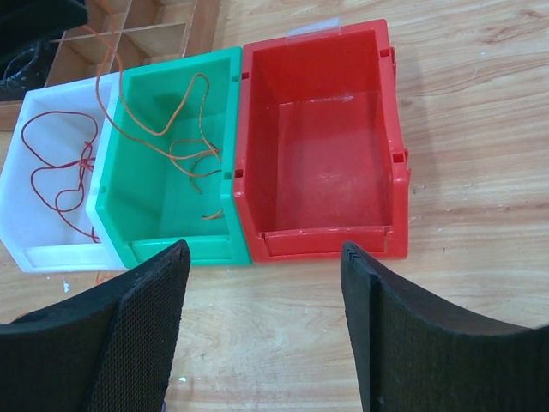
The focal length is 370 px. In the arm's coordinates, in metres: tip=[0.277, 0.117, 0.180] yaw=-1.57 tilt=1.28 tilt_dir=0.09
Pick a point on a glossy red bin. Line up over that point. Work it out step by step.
Glossy red bin: at (322, 172)
Where the gripper would land: (333, 305)
Gap right in the picture ~ -0.002 m
Gap up in the picture ~ 0.119 m
Picture right, in the arm's axes = (cos(yaw), sin(yaw)) = (cos(-1.57), sin(-1.57)) = (0.001, -1.000)
Picture up, in the arm's axes = (-sin(yaw), cos(yaw)) = (1.000, 0.001)
Move = gap right * picture right + gap up * picture up = -0.002 * (0.001, -1.000) + 0.119 * (1.000, 0.001) = (0.119, 0.002) m
Target = tip + move = (0.277, 0.117) + (0.119, 0.002) = (0.396, 0.119) m
Length of the move = sqrt(0.119**2 + 0.002**2) = 0.119 m
Lined up to begin with (within 0.02 m)? 0.119 >= 0.02, so no
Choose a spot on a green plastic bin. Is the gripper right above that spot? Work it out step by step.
Green plastic bin: at (151, 206)
Where the gripper would land: (333, 305)
Gap right in the picture ~ -0.167 m
Gap up in the picture ~ 0.096 m
Picture right, in the arm's axes = (cos(yaw), sin(yaw)) = (cos(-1.57), sin(-1.57)) = (0.001, -1.000)
Picture up, in the arm's axes = (-sin(yaw), cos(yaw)) = (1.000, 0.001)
Move = gap right * picture right + gap up * picture up = -0.167 * (0.001, -1.000) + 0.096 * (1.000, 0.001) = (0.096, 0.167) m
Target = tip + move = (0.277, 0.117) + (0.096, 0.167) = (0.373, 0.284) m
Length of the move = sqrt(0.096**2 + 0.167**2) = 0.193 m
Lined up (within 0.02 m)? 0.193 >= 0.02, so no
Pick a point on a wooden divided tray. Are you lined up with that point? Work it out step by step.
Wooden divided tray: at (169, 26)
Where the gripper would land: (333, 305)
Gap right in the picture ~ -0.153 m
Gap up in the picture ~ 0.294 m
Picture right, in the arm's axes = (cos(yaw), sin(yaw)) = (cos(-1.57), sin(-1.57)) = (0.001, -1.000)
Picture up, in the arm's axes = (-sin(yaw), cos(yaw)) = (1.000, 0.001)
Move = gap right * picture right + gap up * picture up = -0.153 * (0.001, -1.000) + 0.294 * (1.000, 0.001) = (0.294, 0.153) m
Target = tip + move = (0.277, 0.117) + (0.294, 0.153) = (0.571, 0.270) m
Length of the move = sqrt(0.294**2 + 0.153**2) = 0.331 m
Lined up (within 0.02 m)? 0.331 >= 0.02, so no
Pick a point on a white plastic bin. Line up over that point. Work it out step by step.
White plastic bin: at (47, 248)
Where the gripper would land: (333, 305)
Gap right in the picture ~ -0.259 m
Gap up in the picture ~ 0.055 m
Picture right, in the arm's axes = (cos(yaw), sin(yaw)) = (cos(-1.57), sin(-1.57)) = (0.001, -1.000)
Picture up, in the arm's axes = (-sin(yaw), cos(yaw)) = (1.000, 0.001)
Move = gap right * picture right + gap up * picture up = -0.259 * (0.001, -1.000) + 0.055 * (1.000, 0.001) = (0.055, 0.259) m
Target = tip + move = (0.277, 0.117) + (0.055, 0.259) = (0.332, 0.376) m
Length of the move = sqrt(0.055**2 + 0.259**2) = 0.265 m
Lined up to begin with (within 0.02 m)? 0.265 >= 0.02, so no
